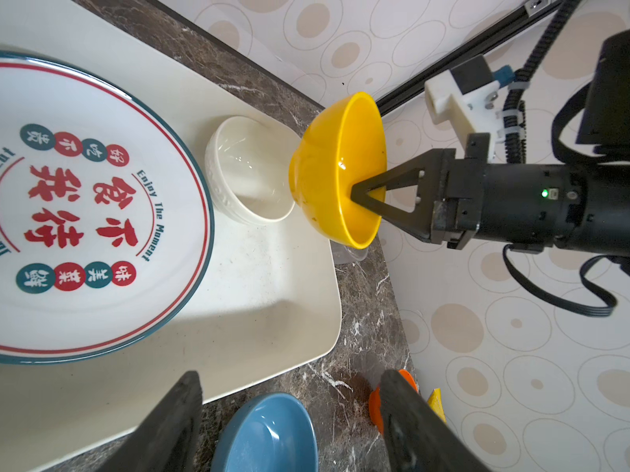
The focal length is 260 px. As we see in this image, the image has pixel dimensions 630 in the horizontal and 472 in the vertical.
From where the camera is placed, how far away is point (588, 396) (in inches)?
20.97

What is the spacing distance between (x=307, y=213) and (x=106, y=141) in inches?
7.01

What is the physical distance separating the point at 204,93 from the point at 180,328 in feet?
0.693

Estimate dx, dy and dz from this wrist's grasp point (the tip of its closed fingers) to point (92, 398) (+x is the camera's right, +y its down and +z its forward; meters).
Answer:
(-0.147, 0.056, 0.079)

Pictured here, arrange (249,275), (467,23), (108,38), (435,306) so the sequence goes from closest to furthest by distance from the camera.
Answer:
(108,38) < (249,275) < (467,23) < (435,306)

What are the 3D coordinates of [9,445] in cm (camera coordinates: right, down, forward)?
(-17.5, 11.3, 13.6)

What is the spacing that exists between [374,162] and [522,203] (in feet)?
0.380

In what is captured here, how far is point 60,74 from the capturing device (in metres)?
0.179

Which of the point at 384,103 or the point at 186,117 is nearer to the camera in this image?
the point at 186,117

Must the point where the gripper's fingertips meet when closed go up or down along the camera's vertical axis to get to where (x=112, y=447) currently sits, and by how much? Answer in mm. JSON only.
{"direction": "down", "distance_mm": 92}

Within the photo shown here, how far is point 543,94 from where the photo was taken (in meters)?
0.559

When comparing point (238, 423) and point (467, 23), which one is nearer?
point (238, 423)

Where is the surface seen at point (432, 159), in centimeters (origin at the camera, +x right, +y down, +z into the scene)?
(9.3, -5.8, 22.5)

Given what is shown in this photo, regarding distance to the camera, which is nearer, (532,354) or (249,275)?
(249,275)

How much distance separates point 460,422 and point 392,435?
72.1cm

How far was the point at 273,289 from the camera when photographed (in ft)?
1.119

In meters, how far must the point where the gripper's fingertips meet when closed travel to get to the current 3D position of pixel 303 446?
0.243

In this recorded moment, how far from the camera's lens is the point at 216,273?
0.919 feet

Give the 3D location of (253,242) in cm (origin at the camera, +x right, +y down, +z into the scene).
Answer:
(-8.0, 0.8, 33.5)

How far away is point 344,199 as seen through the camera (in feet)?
0.863

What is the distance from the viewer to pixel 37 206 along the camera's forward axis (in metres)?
0.162

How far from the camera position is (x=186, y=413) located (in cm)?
7.7

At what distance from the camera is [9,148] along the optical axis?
157 millimetres

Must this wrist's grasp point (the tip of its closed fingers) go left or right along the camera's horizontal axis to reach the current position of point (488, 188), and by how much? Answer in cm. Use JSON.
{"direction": "right", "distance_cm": 13.4}

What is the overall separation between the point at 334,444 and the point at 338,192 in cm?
34.4

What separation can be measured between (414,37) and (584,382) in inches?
27.17

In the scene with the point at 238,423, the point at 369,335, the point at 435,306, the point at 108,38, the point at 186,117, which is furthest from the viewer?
the point at 435,306
